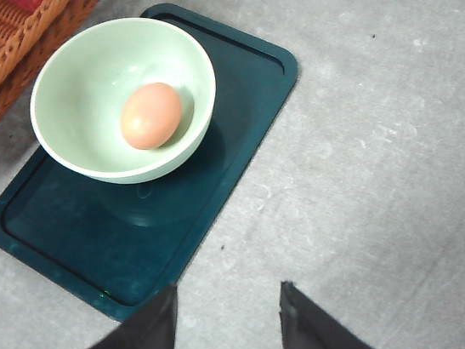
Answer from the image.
Query: What's the bowl's width?
Result: approximately 5.2 inches
Query: What's the pinkish-tan egg's width?
Result: approximately 1.9 inches
Query: What distance separates the pinkish-tan egg at (153, 110) from the tray at (113, 243)?
Result: approximately 4.2 inches
Query: Work out how far the tray at (113, 243) is from the camera's viewpoint.
Result: approximately 11.9 inches
Query: How far would I have to move to get from the bowl at (85, 84) to the basket at (9, 42) in a straight line?
Result: approximately 2.4 inches
